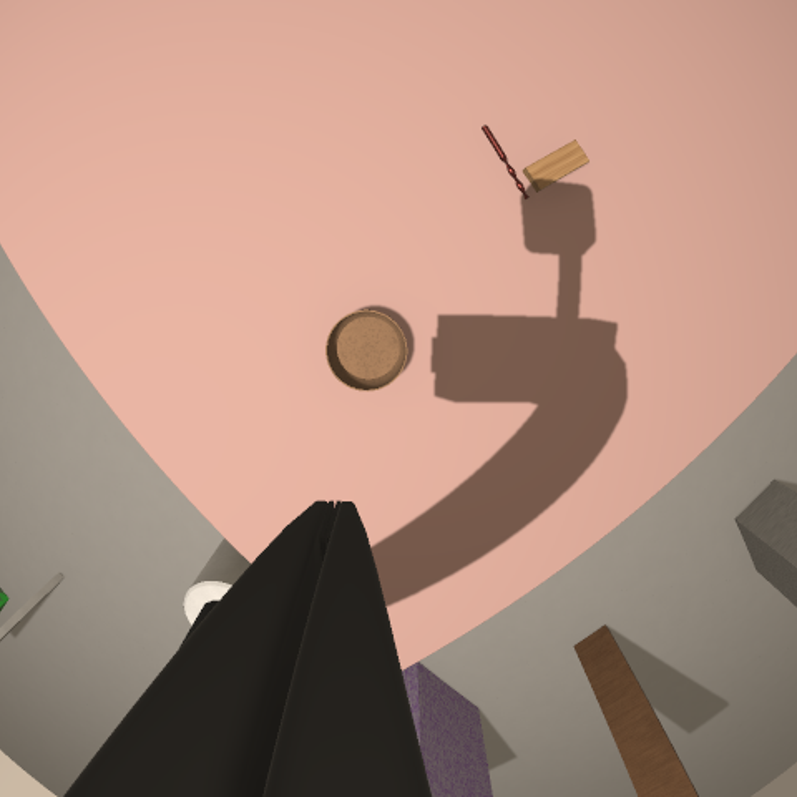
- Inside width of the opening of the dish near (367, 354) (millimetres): 58
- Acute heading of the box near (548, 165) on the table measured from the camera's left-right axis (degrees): 34
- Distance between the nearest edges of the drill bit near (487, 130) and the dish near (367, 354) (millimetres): 141
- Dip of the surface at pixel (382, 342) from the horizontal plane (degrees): 0
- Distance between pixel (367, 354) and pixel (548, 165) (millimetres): 208
